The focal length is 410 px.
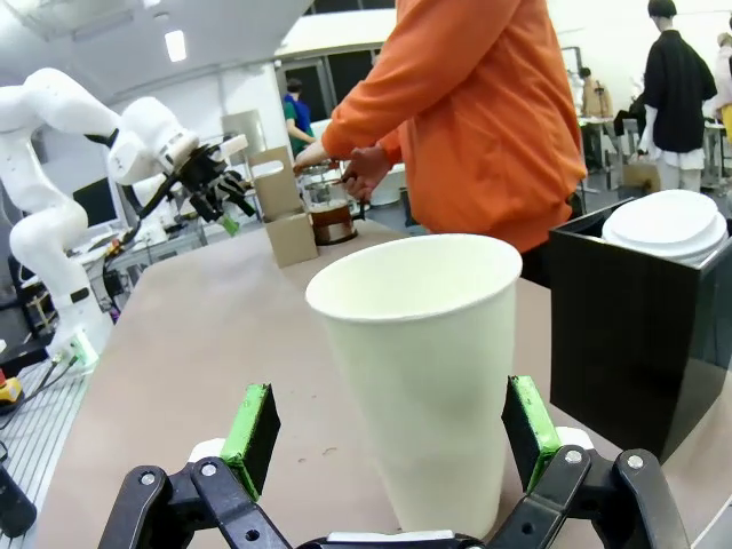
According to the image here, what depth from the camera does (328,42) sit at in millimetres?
5967

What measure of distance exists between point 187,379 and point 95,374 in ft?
0.643

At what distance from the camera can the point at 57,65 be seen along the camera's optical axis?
2848 mm

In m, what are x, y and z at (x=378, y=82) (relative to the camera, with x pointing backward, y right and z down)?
(-0.582, 0.018, -0.306)

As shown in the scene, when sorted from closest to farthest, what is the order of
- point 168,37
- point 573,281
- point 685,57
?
1. point 573,281
2. point 685,57
3. point 168,37

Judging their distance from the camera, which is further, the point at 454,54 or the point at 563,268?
the point at 454,54

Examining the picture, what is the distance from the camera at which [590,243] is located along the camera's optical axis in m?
0.218

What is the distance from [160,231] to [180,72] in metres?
4.504

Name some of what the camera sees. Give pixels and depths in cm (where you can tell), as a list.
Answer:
- cup (424, 366): 13.3 cm
- glass jug (332, 221)
- carrier (280, 204): 84.4 cm

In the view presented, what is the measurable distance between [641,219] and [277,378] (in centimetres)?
36.2

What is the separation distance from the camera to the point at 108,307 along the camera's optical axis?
7.352ft

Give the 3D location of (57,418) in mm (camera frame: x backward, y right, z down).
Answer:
(-659, -637, 276)

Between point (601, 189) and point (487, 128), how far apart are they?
475.6 centimetres

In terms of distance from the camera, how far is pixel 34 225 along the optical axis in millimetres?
701

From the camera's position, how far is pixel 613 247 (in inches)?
7.99

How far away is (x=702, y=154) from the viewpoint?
5.890 ft

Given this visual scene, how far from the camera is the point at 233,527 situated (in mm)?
73

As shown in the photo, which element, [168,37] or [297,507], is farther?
[168,37]
